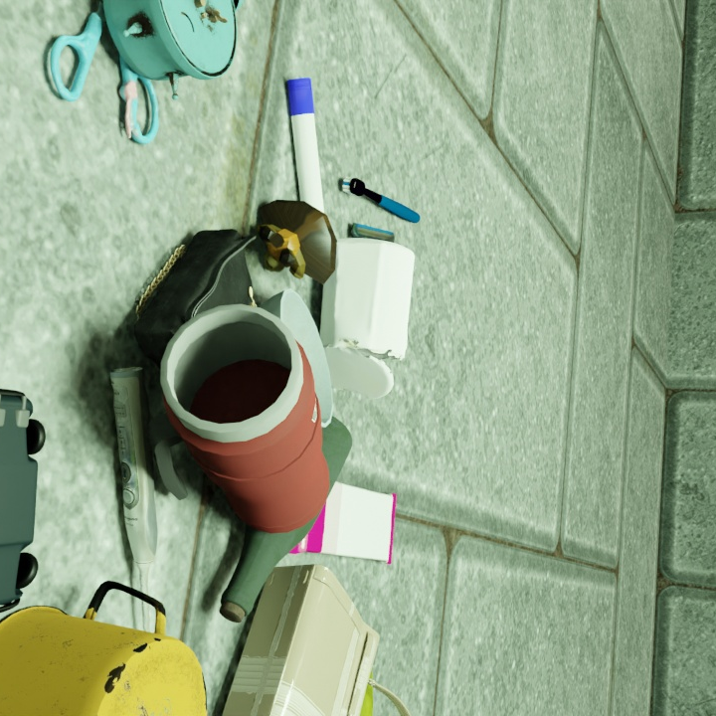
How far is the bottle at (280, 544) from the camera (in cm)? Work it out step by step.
Opposite edges: (352, 436), (221, 613)
Actual size parallel to the image plane ≈ 16.4 cm
Apparent size = sqrt((352 - 221)^2 + (613 - 436)^2) = 220 px
Focal length ≈ 910 px
Depth = focal length * actual size / apparent size = 910 * 16.4 / 220 = 67.8 cm
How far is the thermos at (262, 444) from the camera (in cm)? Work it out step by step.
Opposite edges: (184, 323), (316, 516)
Actual size parallel to the image plane ≈ 14.7 cm
Apparent size = sqrt((316 - 184)^2 + (516 - 323)^2) = 234 px
Depth = focal length * actual size / apparent size = 910 * 14.7 / 234 = 57.2 cm
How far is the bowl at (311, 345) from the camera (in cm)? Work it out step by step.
Opposite edges: (266, 299), (331, 422)
Actual size parallel to the image plane ≈ 10.4 cm
Apparent size = sqrt((331 - 266)^2 + (422 - 299)^2) = 139 px
Depth = focal length * actual size / apparent size = 910 * 10.4 / 139 = 68.1 cm
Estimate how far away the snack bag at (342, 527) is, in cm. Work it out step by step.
Opposite edges: (289, 551), (392, 562)
Actual size parallel to the image plane ≈ 9.2 cm
Apparent size = sqrt((392 - 289)^2 + (562 - 551)^2) = 104 px
Depth = focal length * actual size / apparent size = 910 * 9.2 / 104 = 80.5 cm
